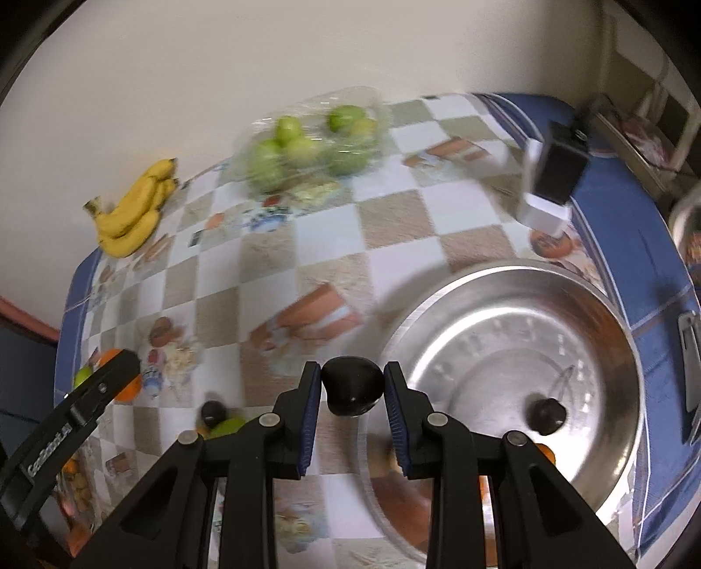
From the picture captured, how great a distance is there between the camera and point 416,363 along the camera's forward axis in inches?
7.48

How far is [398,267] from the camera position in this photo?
0.745 feet

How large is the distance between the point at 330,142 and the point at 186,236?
0.24 metres

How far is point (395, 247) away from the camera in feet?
0.77

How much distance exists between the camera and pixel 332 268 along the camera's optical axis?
0.795ft

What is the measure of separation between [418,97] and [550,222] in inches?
10.97

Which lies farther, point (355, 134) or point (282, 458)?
point (355, 134)

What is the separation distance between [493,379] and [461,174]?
0.679 ft

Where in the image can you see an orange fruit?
[546, 451]

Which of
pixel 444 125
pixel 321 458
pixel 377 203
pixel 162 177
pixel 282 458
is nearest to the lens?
pixel 282 458

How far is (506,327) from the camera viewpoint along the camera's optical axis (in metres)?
0.18

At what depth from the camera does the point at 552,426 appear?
13.4 centimetres

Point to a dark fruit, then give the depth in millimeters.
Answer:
[352, 385], 112 millimeters

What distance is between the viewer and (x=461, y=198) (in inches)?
9.34

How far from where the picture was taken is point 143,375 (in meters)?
0.26

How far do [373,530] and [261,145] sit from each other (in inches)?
16.58

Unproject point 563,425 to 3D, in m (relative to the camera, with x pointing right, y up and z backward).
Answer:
(0.169, -0.098, -0.144)

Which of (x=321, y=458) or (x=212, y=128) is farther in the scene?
(x=212, y=128)

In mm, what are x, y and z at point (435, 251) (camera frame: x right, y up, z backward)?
(75, 43, -224)

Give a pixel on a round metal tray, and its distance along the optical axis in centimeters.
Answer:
(503,306), 18.7 centimeters
